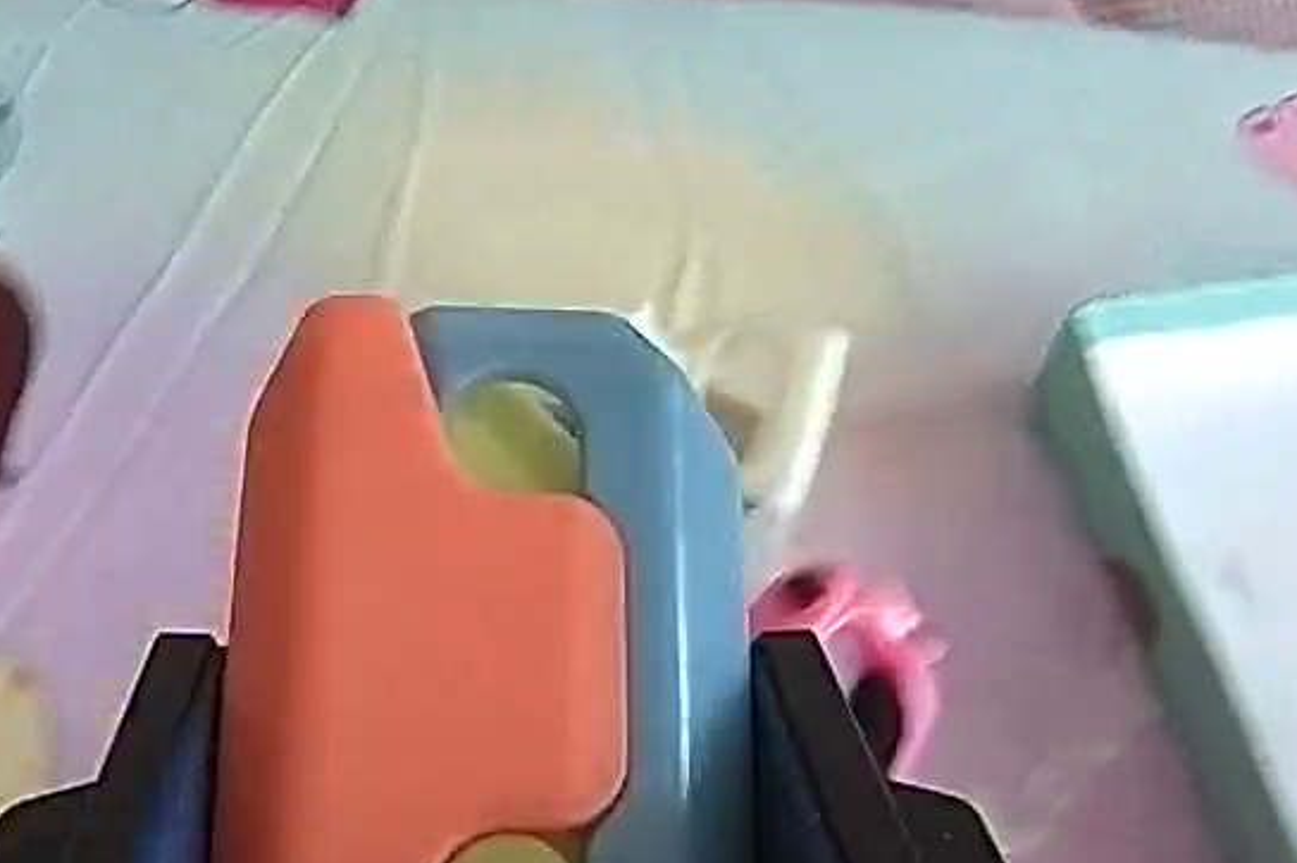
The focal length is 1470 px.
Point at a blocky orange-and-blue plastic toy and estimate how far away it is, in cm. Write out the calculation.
Pixel: (451, 759)
Edges: (218, 729), (750, 749)
Span in the image = sqrt((750 - 218)^2 + (749 - 729)^2) = 532 px
Actual span ≈ 3.8 cm
Depth = focal length * actual span / span in the image = 1470 * 3.8 / 532 = 10.5 cm
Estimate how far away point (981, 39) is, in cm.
44.3
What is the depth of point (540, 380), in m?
0.114
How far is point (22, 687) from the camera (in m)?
0.270
